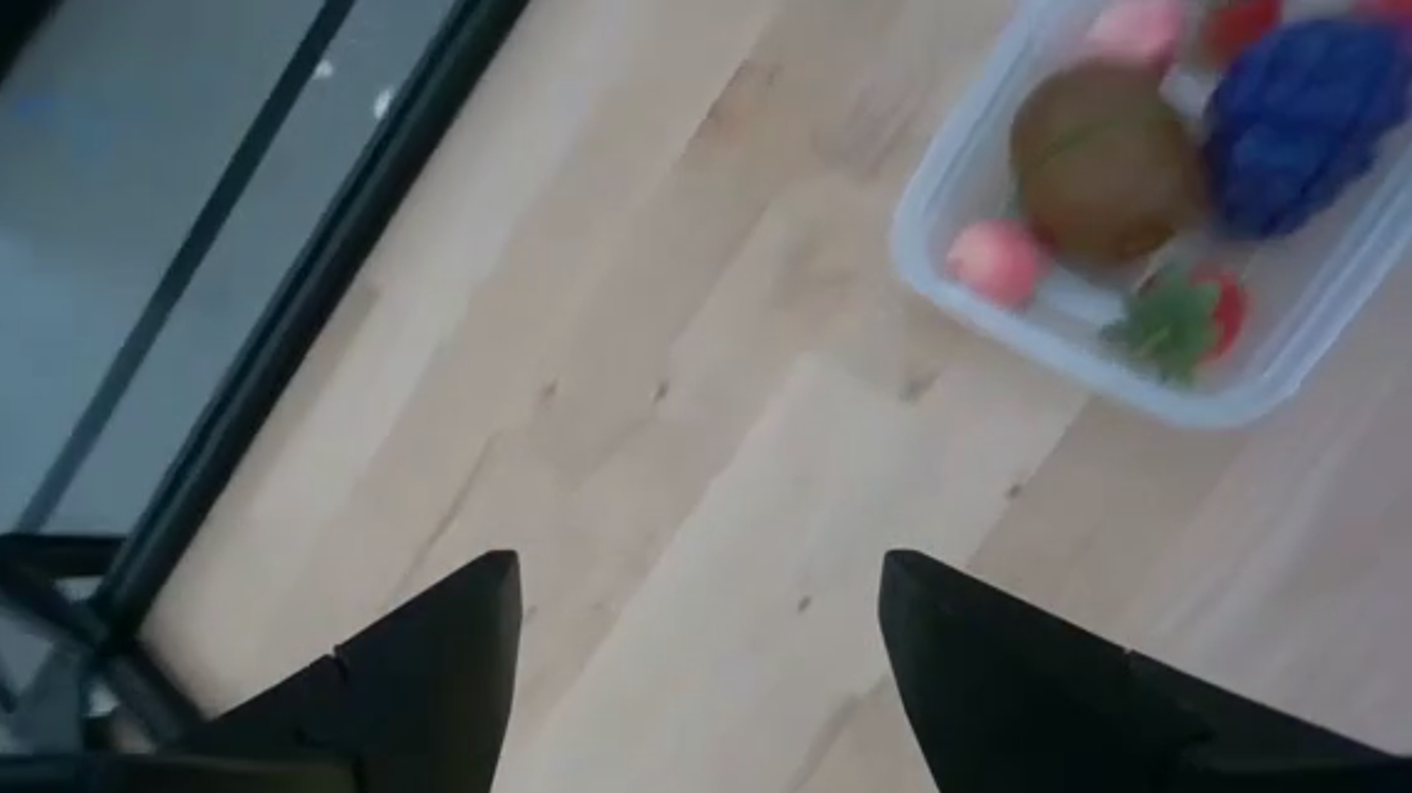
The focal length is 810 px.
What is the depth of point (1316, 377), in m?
0.26
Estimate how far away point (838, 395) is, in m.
0.31
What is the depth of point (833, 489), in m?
0.30
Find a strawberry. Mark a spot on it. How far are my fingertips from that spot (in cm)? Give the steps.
Where the fingertips would meet: pixel (707, 593), depth ≈ 11.0 cm
Strawberry: pixel (1180, 330), depth ≈ 24.5 cm
Ahead = object depth - fingertip depth = 24.5 - 11.0 = 13.5 cm
Right of the fingertips ≈ 15.9 cm
Down from the fingertips ≈ -5.7 cm
Straight-line distance = √(ahead² + right² + down²) = √(13.5² + 15.9² + (-5.7)²) = 21.6 cm
